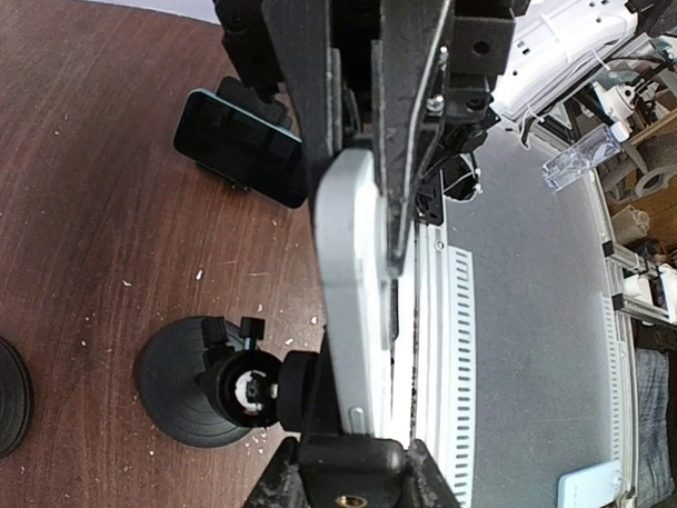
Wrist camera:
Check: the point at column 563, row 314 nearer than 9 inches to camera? No
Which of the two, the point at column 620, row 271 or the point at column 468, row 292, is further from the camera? point at column 620, row 271
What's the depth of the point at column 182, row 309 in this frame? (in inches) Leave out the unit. 12.3
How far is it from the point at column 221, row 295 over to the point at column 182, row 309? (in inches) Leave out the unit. 1.5
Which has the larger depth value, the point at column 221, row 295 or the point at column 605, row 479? point at column 605, row 479
